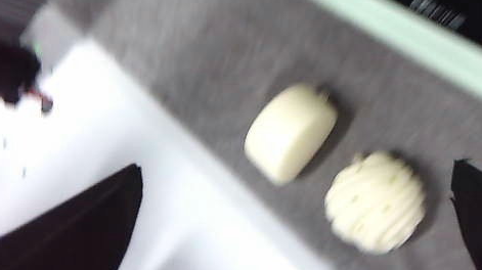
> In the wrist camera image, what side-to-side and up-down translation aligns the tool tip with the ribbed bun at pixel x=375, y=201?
Correction is 4 cm right and 9 cm down.
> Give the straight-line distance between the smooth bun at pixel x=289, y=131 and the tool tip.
Approximately 17 cm.
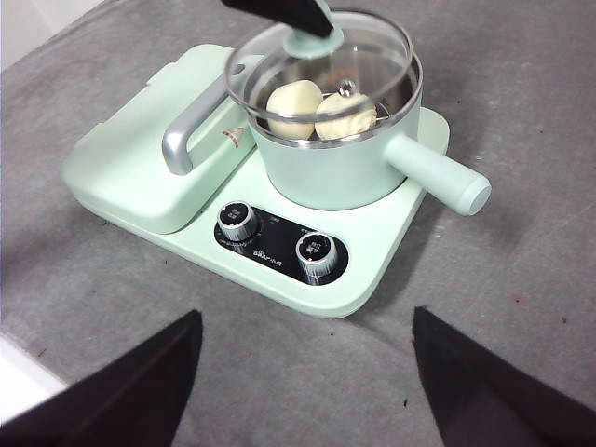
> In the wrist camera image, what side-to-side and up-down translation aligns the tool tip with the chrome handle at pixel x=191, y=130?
Correction is 10 cm left and 1 cm up.
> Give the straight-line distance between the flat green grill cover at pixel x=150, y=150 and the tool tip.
Approximately 35 cm.
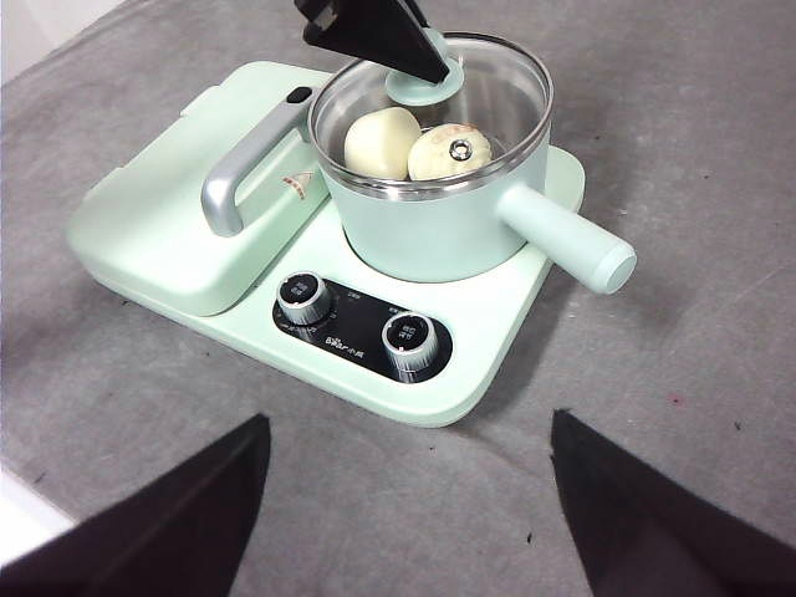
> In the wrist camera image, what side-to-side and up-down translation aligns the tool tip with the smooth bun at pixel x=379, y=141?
Correction is 2 cm left and 3 cm up.
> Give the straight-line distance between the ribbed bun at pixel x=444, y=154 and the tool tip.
Approximately 25 cm.
